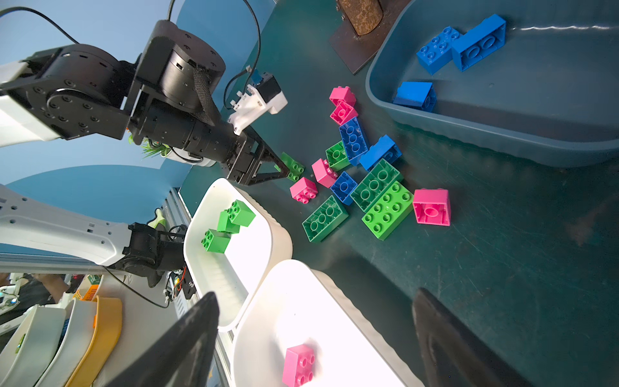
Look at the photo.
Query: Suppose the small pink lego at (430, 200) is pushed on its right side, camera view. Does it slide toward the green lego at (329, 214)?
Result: yes
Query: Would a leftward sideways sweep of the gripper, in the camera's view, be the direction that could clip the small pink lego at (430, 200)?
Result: no
